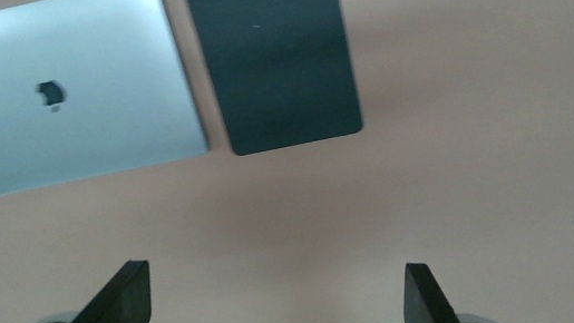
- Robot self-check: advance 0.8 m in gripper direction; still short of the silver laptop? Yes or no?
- No
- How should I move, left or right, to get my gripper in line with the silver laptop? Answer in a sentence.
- For the silver laptop, it's left.
